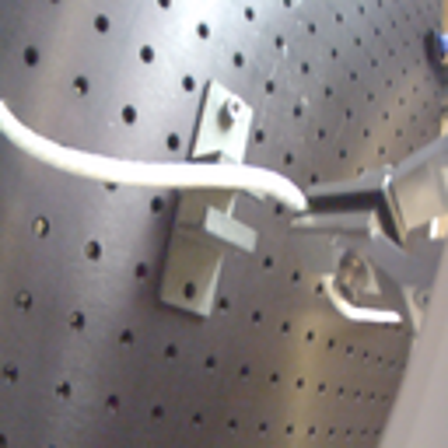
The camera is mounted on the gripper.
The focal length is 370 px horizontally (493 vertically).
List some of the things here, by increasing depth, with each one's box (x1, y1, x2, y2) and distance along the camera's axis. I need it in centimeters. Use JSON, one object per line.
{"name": "silver metal bracket", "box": [161, 80, 256, 318], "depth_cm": 15.5}
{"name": "metal screw", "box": [224, 94, 245, 122], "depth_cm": 19.0}

